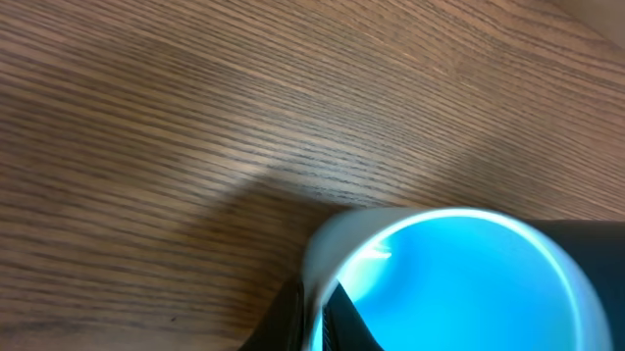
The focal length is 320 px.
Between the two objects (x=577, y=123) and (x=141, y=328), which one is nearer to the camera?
(x=141, y=328)

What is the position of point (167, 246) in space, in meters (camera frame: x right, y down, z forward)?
(-0.065, 0.032, 0.141)

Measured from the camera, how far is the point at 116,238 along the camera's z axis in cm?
13.5

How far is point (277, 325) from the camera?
6.4cm

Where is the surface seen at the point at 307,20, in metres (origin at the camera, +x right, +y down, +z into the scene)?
(-0.003, -0.080, 0.164)

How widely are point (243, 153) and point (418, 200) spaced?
0.101 meters

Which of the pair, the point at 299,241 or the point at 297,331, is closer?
the point at 297,331

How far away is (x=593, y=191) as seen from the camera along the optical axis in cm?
22.6

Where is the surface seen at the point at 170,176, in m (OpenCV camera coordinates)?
(-0.064, 0.001, 0.143)

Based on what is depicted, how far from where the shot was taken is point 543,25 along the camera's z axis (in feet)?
0.705

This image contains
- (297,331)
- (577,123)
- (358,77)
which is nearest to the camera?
(297,331)

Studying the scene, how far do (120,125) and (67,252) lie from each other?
0.185 feet

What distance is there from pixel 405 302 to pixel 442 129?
10.0cm

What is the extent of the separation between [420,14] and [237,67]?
113mm

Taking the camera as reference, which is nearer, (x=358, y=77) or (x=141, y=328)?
(x=141, y=328)

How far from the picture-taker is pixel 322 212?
0.537 ft

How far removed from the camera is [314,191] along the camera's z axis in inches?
6.41

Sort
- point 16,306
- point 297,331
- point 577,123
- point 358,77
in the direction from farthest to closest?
1. point 577,123
2. point 358,77
3. point 16,306
4. point 297,331

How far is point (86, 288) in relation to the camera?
13.2 centimetres

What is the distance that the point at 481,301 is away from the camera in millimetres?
132

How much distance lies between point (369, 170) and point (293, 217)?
48 millimetres

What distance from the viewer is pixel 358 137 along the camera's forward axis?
171 mm
